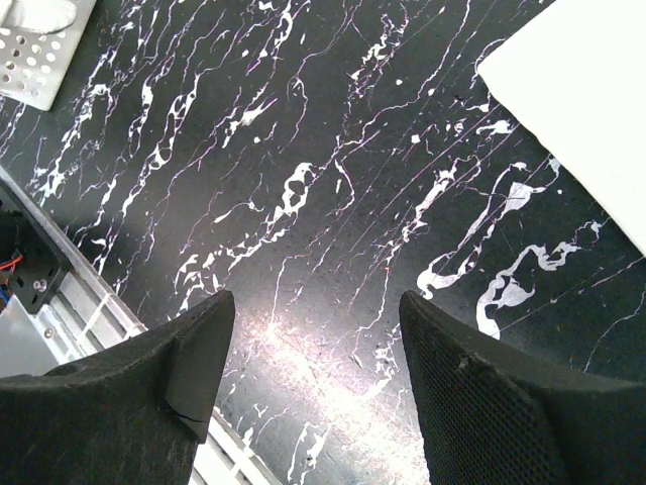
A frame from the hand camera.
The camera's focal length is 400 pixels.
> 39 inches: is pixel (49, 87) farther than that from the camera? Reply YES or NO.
NO
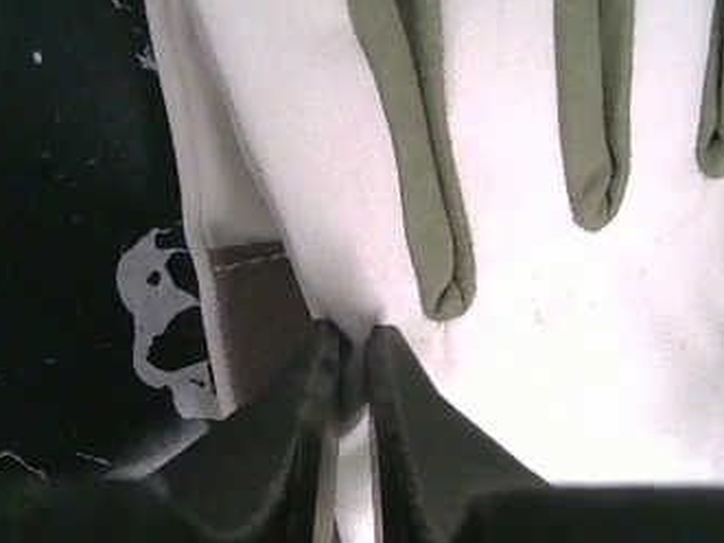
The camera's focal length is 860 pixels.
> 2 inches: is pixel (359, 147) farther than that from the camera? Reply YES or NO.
YES
